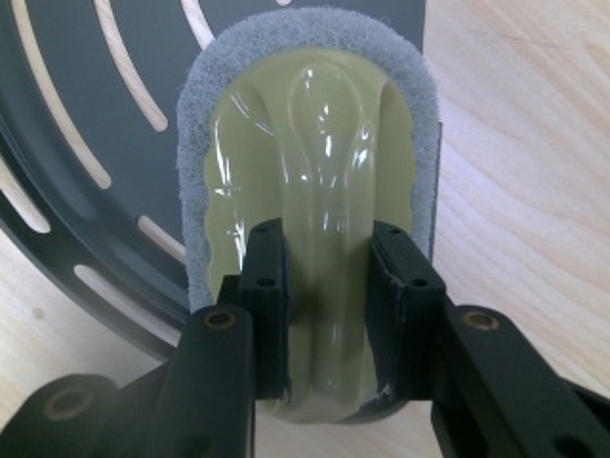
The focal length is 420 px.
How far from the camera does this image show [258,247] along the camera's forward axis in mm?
89

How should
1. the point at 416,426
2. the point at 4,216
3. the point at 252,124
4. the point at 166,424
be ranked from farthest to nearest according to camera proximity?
the point at 416,426, the point at 4,216, the point at 252,124, the point at 166,424

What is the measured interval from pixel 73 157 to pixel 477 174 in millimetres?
193

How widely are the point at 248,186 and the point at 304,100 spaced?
0.097 ft

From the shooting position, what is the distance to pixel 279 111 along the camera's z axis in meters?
0.10

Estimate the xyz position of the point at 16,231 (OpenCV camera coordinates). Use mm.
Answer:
(-120, 1, 165)

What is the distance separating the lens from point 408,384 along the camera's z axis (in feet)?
0.27

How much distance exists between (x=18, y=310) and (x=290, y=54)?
20.1 cm

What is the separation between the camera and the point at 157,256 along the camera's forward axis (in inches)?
8.01

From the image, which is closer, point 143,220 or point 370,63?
point 370,63

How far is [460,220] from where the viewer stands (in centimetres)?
19.8

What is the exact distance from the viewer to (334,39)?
0.12 meters

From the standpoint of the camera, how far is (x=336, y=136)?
95 millimetres

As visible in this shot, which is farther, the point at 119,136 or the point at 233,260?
the point at 119,136

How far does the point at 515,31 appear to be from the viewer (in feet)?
0.60

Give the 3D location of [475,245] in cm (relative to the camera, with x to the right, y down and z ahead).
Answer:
(8.0, 0.8, 19.9)

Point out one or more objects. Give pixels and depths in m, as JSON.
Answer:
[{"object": "tray", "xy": [56, 115], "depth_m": 0.196}, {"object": "glossy olive plastic grip", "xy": [313, 163], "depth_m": 0.094}]

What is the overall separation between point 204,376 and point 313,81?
0.226ft
